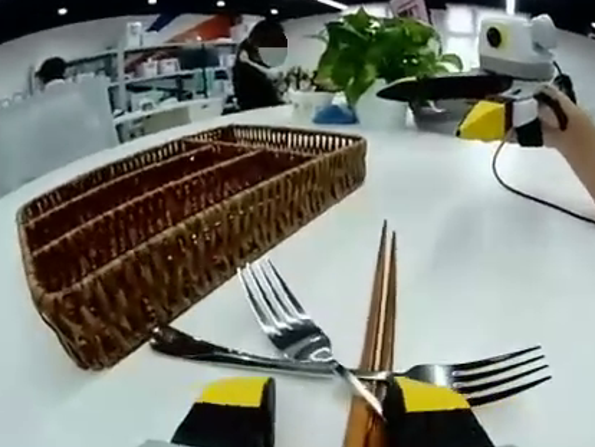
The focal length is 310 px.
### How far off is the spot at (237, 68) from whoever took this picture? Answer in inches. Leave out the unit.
57.6

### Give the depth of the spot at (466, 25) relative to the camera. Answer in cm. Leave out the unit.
346.6

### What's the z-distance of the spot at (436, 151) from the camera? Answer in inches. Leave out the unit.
19.6

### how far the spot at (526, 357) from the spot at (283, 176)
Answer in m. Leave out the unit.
0.200

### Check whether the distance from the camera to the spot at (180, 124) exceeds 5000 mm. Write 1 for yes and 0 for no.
0

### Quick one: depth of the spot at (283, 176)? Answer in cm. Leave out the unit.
22.4

